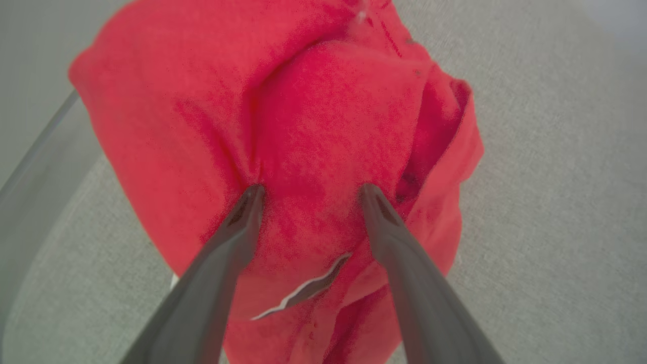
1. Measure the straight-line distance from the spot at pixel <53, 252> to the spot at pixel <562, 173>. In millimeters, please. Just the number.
356
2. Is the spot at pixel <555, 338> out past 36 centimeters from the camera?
no
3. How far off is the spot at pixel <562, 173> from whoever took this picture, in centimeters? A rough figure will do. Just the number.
18
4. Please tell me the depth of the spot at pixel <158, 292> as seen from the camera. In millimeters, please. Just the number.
144
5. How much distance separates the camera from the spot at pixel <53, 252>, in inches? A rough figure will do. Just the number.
6
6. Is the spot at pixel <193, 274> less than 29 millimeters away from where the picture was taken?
no
